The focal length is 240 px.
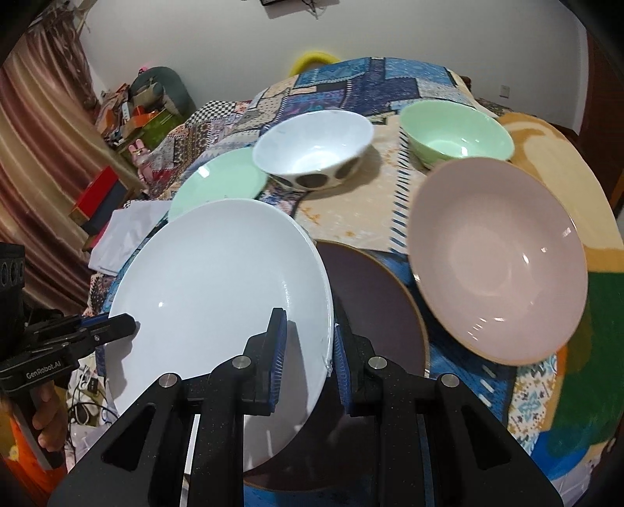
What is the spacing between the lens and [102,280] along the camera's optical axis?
560 mm

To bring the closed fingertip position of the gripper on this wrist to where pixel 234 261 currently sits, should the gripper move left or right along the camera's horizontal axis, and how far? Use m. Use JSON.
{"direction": "left", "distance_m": 0.053}

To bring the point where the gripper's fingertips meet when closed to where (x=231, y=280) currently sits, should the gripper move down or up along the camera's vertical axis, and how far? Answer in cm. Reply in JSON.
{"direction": "up", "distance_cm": 2.2}

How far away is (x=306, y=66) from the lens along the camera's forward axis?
43.31 inches

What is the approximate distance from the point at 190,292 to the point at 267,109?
67.6 centimetres

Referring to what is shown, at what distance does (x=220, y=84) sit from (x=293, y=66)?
0.515 metres

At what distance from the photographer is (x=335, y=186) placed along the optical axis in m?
0.248

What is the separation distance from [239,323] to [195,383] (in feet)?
0.261

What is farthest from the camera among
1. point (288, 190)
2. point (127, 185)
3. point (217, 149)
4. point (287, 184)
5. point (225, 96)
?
point (225, 96)

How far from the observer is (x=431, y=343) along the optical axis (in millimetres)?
138

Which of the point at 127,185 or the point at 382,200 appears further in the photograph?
the point at 127,185

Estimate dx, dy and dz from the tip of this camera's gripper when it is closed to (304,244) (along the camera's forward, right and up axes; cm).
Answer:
(0.6, -0.2, 4.5)

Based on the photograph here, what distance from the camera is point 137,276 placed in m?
0.177

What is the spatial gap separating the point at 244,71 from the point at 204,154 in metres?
1.108

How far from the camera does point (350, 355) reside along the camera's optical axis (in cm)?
8.4

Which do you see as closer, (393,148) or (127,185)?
(393,148)

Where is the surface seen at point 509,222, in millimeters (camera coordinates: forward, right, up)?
(148, 172, 31)

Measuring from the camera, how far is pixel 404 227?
191mm

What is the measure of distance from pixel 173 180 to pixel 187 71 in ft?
3.520

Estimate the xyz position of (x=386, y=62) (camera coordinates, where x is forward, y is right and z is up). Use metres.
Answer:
(0.510, 0.242, 0.587)

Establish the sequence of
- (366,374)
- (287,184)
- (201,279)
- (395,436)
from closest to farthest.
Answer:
1. (395,436)
2. (366,374)
3. (201,279)
4. (287,184)

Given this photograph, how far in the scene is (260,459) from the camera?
8.5 cm

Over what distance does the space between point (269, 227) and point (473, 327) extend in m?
0.150

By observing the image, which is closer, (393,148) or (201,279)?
(201,279)

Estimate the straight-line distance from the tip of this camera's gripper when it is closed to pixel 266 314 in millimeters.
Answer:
29

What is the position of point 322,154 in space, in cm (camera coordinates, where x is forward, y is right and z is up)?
(29.5, 2.2, 13.8)

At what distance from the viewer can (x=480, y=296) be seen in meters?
0.146
